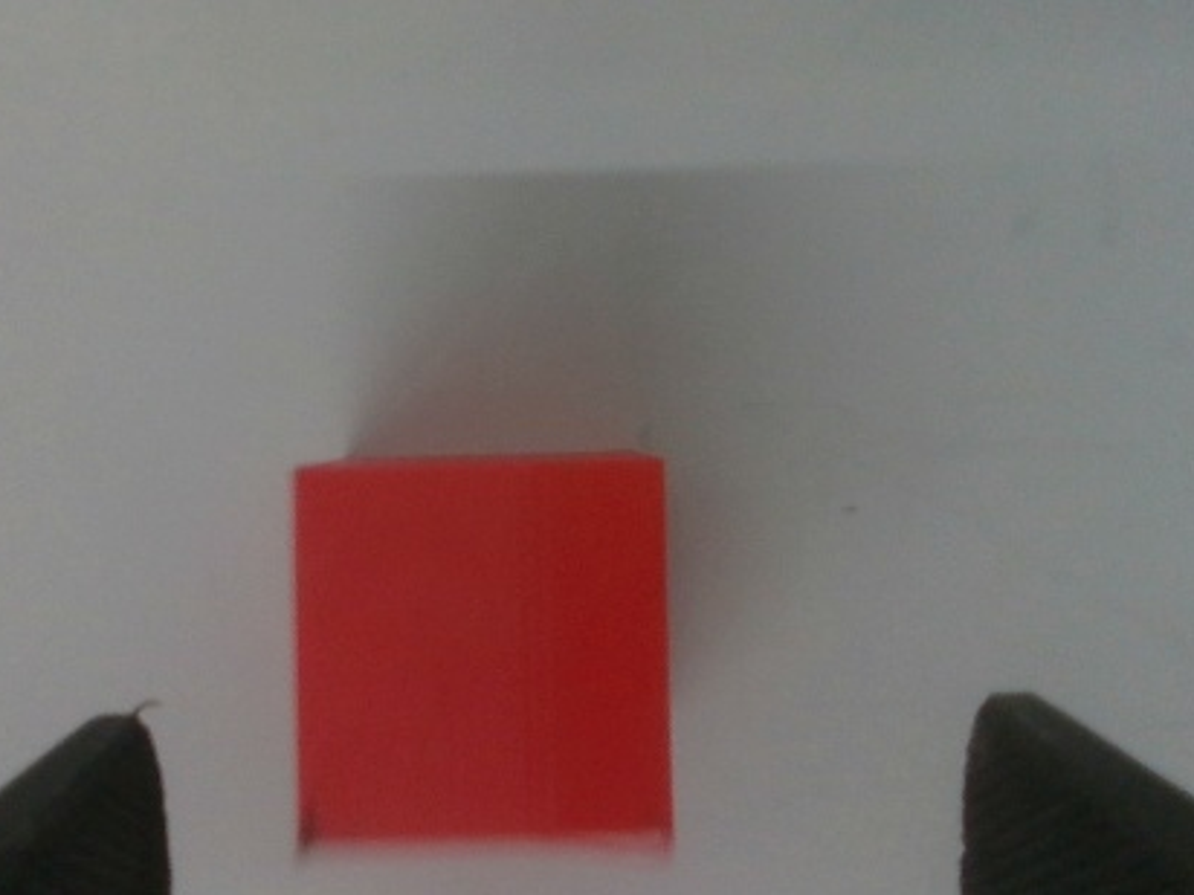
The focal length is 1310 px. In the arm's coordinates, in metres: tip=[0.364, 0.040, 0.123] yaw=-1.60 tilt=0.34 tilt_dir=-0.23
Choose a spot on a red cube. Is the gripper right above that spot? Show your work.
Red cube: at (485, 647)
Spot straight below the gripper: (519, 686)
Offset right in the image ≈ -0.004 m
Offset up in the image ≈ 0.006 m
Image right, in the arm's axes = (cos(yaw), sin(yaw)) = (cos(-1.60), sin(-1.60)) = (-0.029, -1.000)
Image up, in the arm's axes = (-sin(yaw), cos(yaw)) = (1.000, -0.029)
Move = offset right * image right + offset up * image up = -0.004 * (-0.029, -1.000) + 0.006 * (1.000, -0.029) = (0.006, 0.004) m
Target = tip + move = (0.364, 0.040) + (0.006, 0.004) = (0.370, 0.044) m
Distance to move = sqrt(0.006^2 + 0.004^2) = 0.007 m
Lined up (within 0.02 m)? 0.007 < 0.02, so yes
